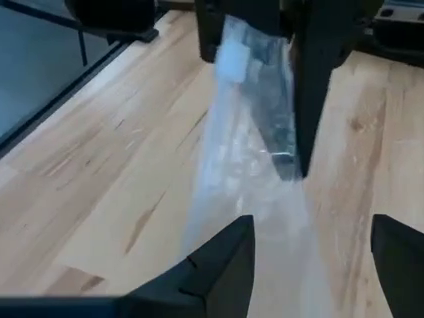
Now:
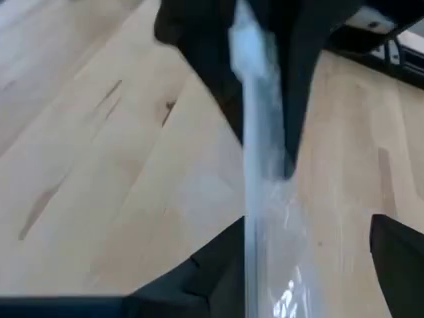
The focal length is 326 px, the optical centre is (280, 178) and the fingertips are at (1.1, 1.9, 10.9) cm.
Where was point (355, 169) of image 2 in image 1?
out of view
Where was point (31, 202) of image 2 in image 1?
[134, 223]
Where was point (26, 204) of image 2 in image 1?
[130, 225]
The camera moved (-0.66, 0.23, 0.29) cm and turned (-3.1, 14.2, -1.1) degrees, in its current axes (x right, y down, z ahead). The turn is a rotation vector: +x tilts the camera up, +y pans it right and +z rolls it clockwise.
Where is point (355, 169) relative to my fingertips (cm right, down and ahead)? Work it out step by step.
In image 1: out of view, so can't triangulate
Estimated depth: about 33.8 cm
Right of the camera = (x - centre x) * depth / focal length = (355 - 280) * 33.8 / 326 = 7.8 cm
Down from the camera = (y - centre y) * depth / focal length = (169 - 178) * 33.8 / 326 = -0.9 cm
Offset = (right, down, depth) - fingertips = (7.8, -0.9, 33.8) - (1.1, 1.9, 10.9) = (6.7, -2.8, 22.9) cm
Is that point where the fingertips would close? no
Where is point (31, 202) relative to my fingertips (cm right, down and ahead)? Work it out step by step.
In image 1: (134, 223)
Lens distortion: small
Without the rotation = (134, 223) rotated by (3.1, -14.2, 1.1) degrees = (23, 207)
Disparity in x = 23 - 31 = -8 px, too small to triangulate
Estimated depth: about 21.3 cm
Right of the camera: about -16.5 cm
Down from the camera: about 1.6 cm
Offset = (right, down, depth) - fingertips = (-16.5, 1.6, 21.3) - (1.1, 1.9, 10.9) = (-17.6, -0.3, 10.4) cm
Is that point where the fingertips would close? no
